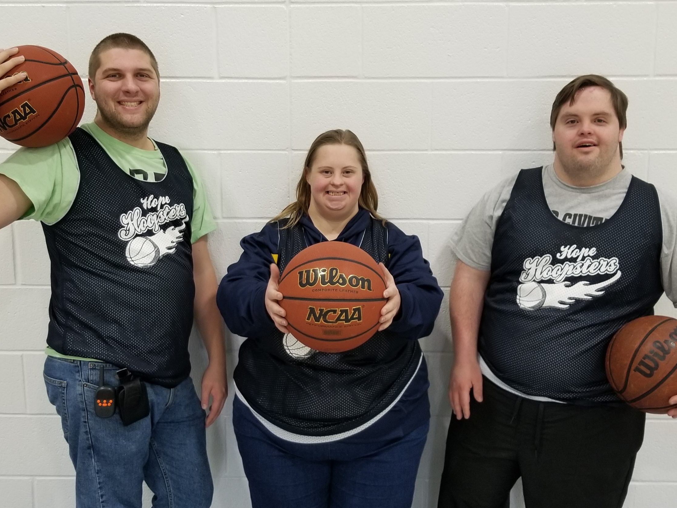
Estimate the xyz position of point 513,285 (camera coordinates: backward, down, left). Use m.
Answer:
(-1.65, 0.09, -0.52)

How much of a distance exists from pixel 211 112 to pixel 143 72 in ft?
0.92

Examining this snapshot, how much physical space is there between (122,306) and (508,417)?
3.74ft

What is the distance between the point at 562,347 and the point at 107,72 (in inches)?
58.3

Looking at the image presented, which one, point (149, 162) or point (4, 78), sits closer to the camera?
point (4, 78)

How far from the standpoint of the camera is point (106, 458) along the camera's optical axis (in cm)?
153

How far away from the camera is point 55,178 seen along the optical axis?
1470 mm

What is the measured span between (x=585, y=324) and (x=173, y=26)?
153 centimetres

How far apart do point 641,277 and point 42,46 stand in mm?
1941

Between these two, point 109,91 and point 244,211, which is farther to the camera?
point 244,211

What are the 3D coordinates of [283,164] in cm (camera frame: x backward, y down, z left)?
(-184, -29, 18)

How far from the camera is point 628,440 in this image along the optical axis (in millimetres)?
1634

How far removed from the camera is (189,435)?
170 cm

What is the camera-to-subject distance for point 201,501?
1711mm

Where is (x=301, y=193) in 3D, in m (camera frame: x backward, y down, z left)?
(-1.74, -0.19, 0.12)

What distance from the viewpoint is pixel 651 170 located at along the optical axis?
71.0 inches

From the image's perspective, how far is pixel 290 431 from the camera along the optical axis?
61.1 inches

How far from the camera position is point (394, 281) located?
5.05 feet

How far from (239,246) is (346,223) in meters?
0.43

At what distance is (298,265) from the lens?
1365 mm
